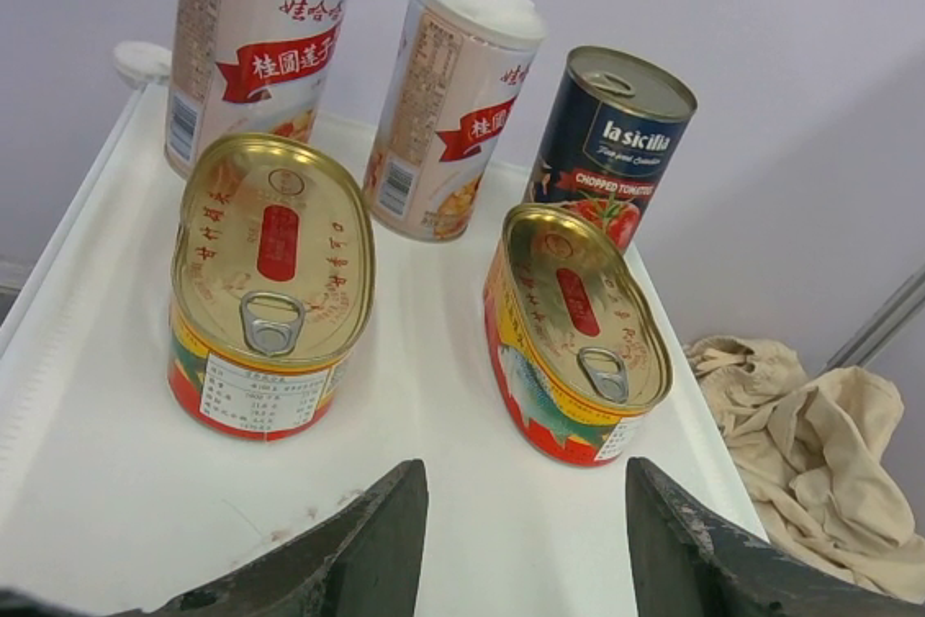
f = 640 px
is the dark can at (619, 117) over 100 mm wide No
Tell me how far into the scene the dark can at (619, 117) sits, measured from the camera. ~321 mm
What's the camera depth reading for the tin at (274, 252)? ~244 mm
The dark can at (619, 117) — how long is it? ~96 mm
